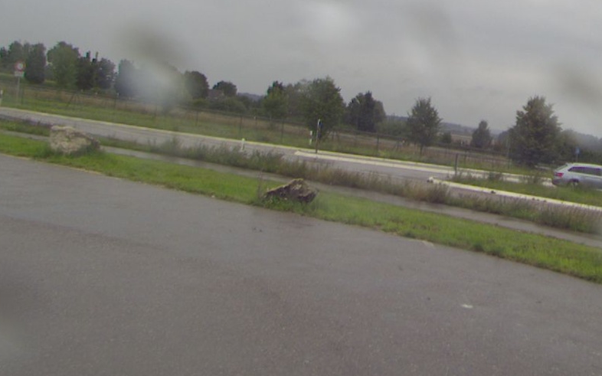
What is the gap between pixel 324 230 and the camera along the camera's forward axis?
993 cm

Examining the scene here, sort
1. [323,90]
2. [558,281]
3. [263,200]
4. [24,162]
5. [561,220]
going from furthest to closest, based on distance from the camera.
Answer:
1. [323,90]
2. [561,220]
3. [24,162]
4. [263,200]
5. [558,281]

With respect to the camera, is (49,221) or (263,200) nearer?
(49,221)

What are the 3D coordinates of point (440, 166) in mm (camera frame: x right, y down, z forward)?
(7853, -1122, 41853)

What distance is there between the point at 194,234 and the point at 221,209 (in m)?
2.15

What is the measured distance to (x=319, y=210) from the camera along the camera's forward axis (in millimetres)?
11525

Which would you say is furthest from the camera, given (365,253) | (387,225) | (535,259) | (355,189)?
(355,189)

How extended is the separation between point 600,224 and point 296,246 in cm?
1580

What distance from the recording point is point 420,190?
82.8ft

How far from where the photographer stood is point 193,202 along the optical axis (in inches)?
450

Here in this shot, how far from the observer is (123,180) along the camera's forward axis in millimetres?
13053

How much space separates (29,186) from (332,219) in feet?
13.7

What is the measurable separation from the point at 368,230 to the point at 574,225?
44.0ft

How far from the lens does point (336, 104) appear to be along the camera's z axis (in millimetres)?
53316

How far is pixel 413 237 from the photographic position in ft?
33.1

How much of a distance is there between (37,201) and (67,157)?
580cm

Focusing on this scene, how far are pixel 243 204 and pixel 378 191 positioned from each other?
15622 mm

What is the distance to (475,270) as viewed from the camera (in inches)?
316

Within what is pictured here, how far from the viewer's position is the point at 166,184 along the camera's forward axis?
526 inches

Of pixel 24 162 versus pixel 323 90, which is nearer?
pixel 24 162

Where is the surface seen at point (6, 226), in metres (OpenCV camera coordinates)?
(-2.82, 0.34, 8.25)

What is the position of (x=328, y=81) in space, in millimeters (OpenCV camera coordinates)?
(2095, -7153, 53140)
